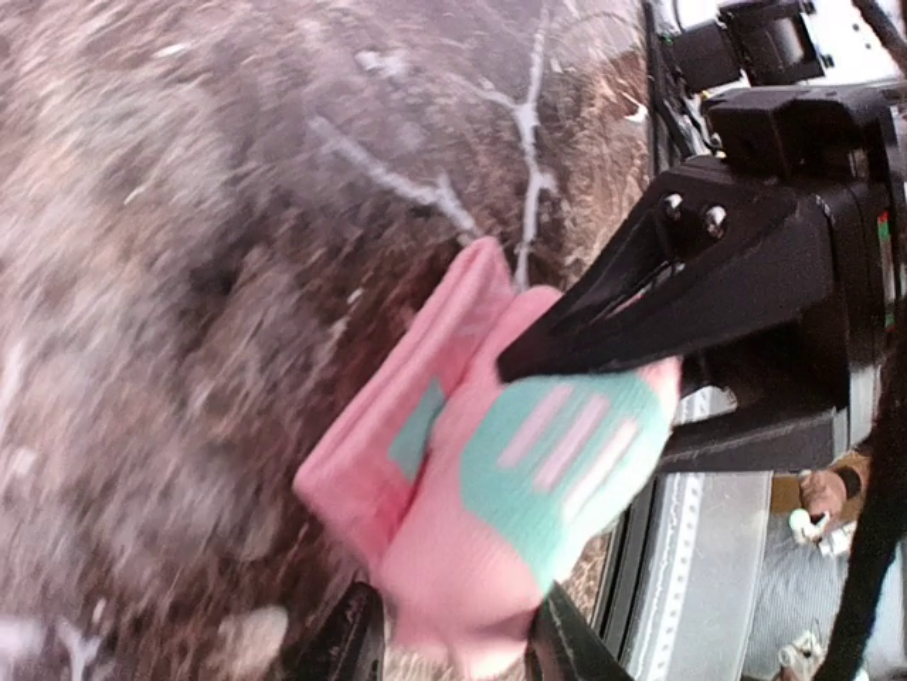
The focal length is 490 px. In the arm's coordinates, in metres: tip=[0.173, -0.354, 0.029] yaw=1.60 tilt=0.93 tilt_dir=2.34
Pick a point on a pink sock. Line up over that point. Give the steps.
Pink sock: at (357, 478)
Going straight down, the gripper lands at: (452, 596)
Error right in the image ≈ -0.014 m
Error up in the image ≈ 0.025 m
Image right, in the arm's axes = (cos(yaw), sin(yaw)) = (cos(1.60), sin(1.60)) = (-0.029, 1.000)
Image up, in the arm's axes = (-sin(yaw), cos(yaw)) = (-1.000, -0.029)
Move = error right × image right + error up × image up = -0.014 × (-0.029, 1.000) + 0.025 × (-1.000, -0.029) = (-0.025, -0.015) m
Target = tip + move = (0.173, -0.354) + (-0.025, -0.015) = (0.148, -0.369) m
Length of the move = √((-0.025)² + (-0.015)²) = 0.029 m
Lined up already (within 0.02 m)? 0.029 ≥ 0.02, so no
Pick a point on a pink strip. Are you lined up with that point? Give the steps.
Pink strip: at (593, 412)
Going straight down, the gripper lands at: (452, 596)
Error right in the image ≈ 0.017 m
Error up in the image ≈ 0.038 m
Image right, in the arm's axes = (cos(yaw), sin(yaw)) = (cos(1.60), sin(1.60)) = (-0.029, 1.000)
Image up, in the arm's axes = (-sin(yaw), cos(yaw)) = (-1.000, -0.029)
Move = error right × image right + error up × image up = 0.017 × (-0.029, 1.000) + 0.038 × (-1.000, -0.029) = (-0.038, 0.016) m
Target = tip + move = (0.173, -0.354) + (-0.038, 0.016) = (0.135, -0.338) m
Length of the move = √((-0.038)² + 0.016²) = 0.041 m
Lined up (within 0.02 m)? 0.041 ≥ 0.02, so no
